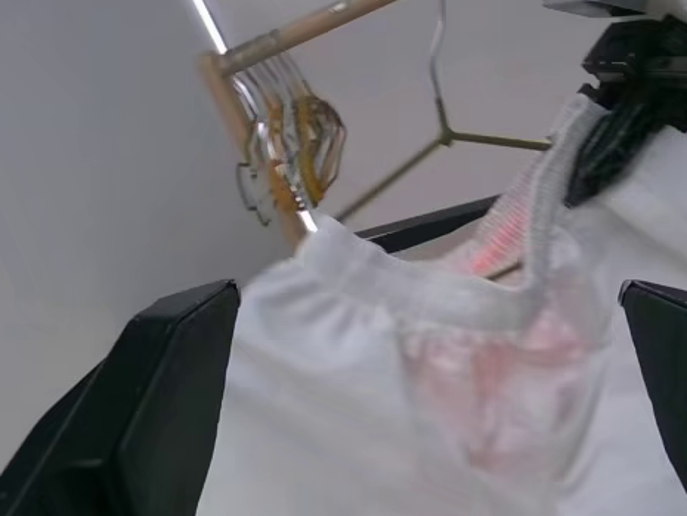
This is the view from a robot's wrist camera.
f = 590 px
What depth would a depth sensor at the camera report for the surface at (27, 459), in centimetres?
6.4 centimetres.
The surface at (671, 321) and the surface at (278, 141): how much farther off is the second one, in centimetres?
61.9 centimetres.
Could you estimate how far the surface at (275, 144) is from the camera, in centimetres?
70.5 centimetres.
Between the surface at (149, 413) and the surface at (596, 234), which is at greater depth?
The surface at (596, 234).
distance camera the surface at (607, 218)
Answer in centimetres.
33.1 centimetres.
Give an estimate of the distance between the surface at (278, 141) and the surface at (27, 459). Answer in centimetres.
66.5 centimetres.
